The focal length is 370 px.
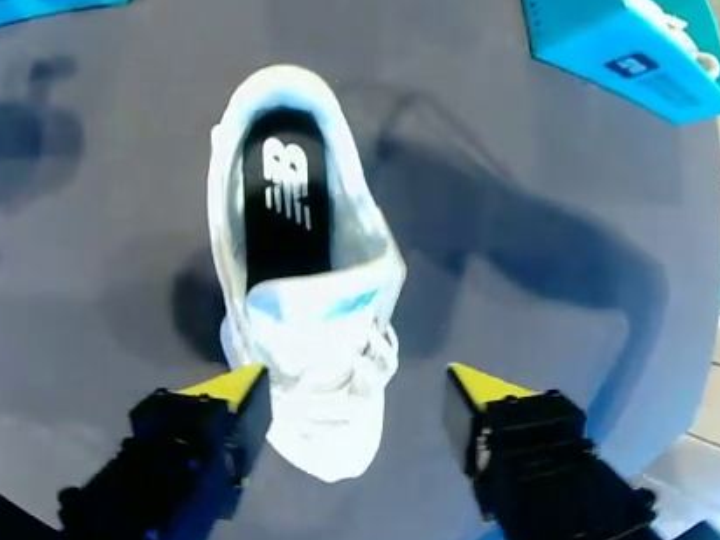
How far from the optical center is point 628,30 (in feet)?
0.72

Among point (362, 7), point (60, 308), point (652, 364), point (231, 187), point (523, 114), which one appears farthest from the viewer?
point (652, 364)

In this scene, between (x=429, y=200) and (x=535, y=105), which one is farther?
(x=535, y=105)

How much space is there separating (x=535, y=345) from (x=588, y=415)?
17.4 centimetres

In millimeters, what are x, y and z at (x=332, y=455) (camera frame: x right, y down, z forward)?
(-18, 128, 230)

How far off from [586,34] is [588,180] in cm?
16.8

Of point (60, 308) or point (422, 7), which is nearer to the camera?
point (60, 308)

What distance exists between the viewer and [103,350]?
243 millimetres

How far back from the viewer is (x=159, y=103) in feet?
0.77

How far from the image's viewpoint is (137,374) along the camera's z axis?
0.25 m

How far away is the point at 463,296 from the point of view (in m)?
0.32

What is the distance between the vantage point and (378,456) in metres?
0.32

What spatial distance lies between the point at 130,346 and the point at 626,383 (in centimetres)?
60.7

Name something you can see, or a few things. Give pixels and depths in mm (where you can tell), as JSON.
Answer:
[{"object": "shoe", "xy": [301, 275]}, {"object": "dark insole", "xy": [287, 191], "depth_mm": 227}]

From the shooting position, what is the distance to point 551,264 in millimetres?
348

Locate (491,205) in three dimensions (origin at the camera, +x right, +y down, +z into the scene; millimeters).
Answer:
(122, -58, 320)

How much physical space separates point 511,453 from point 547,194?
13.08 inches

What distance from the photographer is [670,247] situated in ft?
1.40
